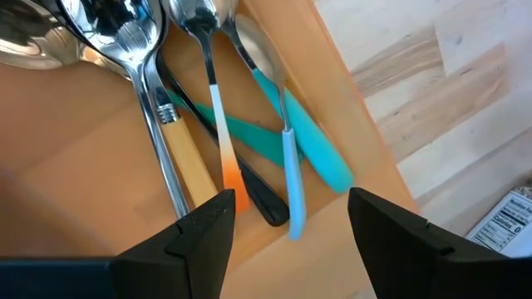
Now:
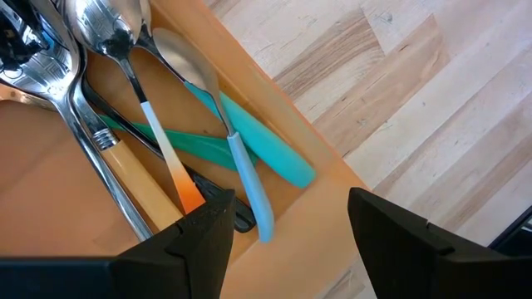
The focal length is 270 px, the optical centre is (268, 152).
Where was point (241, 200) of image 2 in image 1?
[278, 194]
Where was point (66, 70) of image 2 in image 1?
[149, 41]
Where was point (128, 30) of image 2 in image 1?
[214, 11]
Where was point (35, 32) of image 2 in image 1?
[132, 2]
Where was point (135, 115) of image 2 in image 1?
[199, 95]
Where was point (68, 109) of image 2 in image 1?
[140, 78]
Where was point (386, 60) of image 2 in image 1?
[445, 81]
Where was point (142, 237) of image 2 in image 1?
[179, 214]
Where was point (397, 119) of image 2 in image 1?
[443, 141]
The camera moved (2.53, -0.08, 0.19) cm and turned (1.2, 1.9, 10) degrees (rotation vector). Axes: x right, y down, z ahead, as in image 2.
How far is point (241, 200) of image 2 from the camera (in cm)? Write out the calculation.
Match in image 1: (278, 194)
Lens distortion: small
Without the rotation = (278, 194) rotated by (-1.2, -1.9, -10) degrees = (277, 198)
Disparity in x = 277 - 241 = 36 px
Pixels from centre = 277 - 268 = 9 px
Depth = (focal length * move right - pixels from centre * move ahead) / disparity = (270 * 2.53 - 9 * 0.19) / 36 = (683.1 - 1.71) / 36 = 681.39 / 36 = 18.9 cm
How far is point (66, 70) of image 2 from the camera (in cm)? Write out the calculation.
Match in image 1: (149, 41)
Lens distortion: small
Without the rotation = (149, 41) rotated by (-1.2, -1.9, -10) degrees = (122, 69)
Disparity in x = 122 - 66 = 56 px
Pixels from centre = 122 - 268 = -146 px
Depth = (focal length * move right - pixels from centre * move ahead) / disparity = (270 * 2.53 - (-146) * 0.19) / 56 = (683.1 - (-27.74)) / 56 = 710.84 / 56 = 12.7 cm
